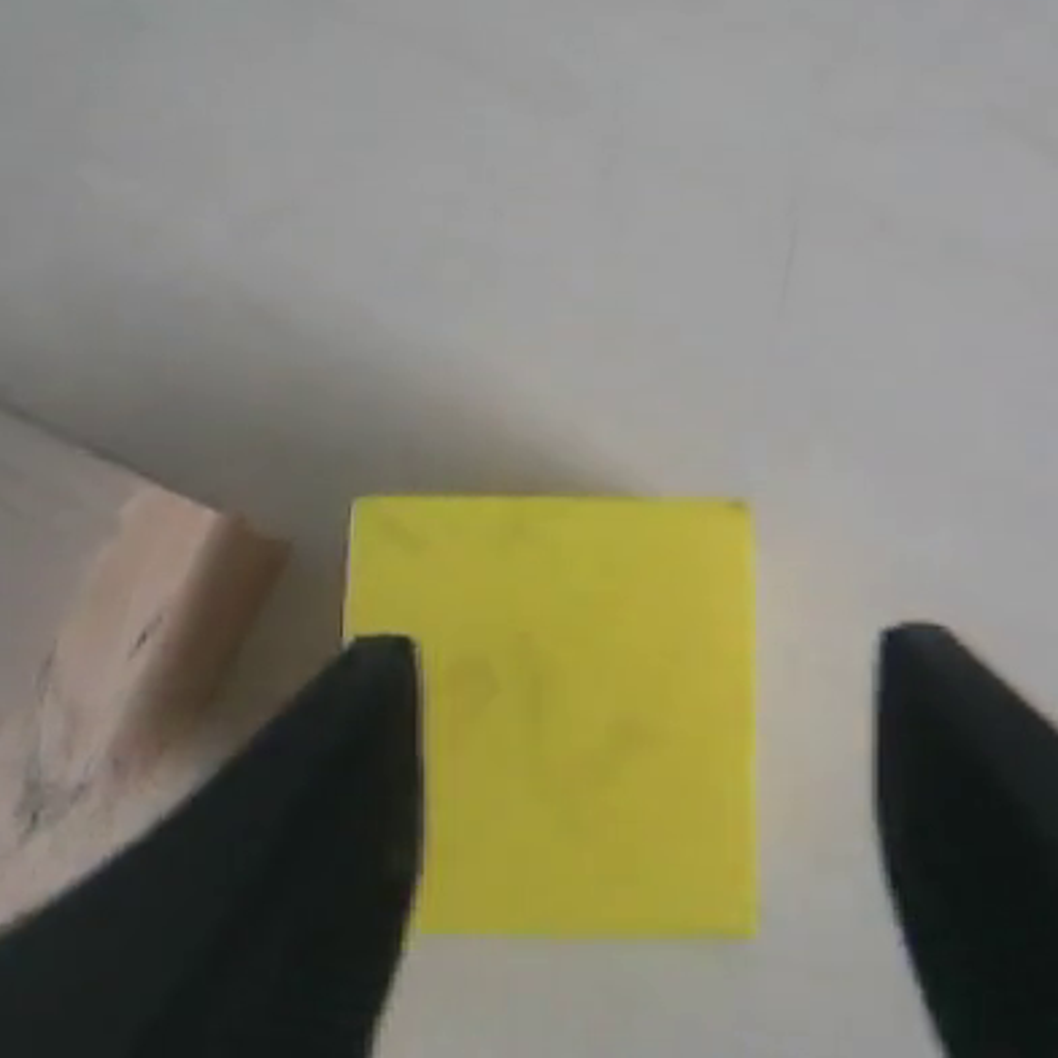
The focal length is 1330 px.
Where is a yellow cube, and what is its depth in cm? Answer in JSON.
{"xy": [587, 638], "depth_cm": 19.0}
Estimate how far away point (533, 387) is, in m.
0.262
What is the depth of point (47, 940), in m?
0.070
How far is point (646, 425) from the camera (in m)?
0.259
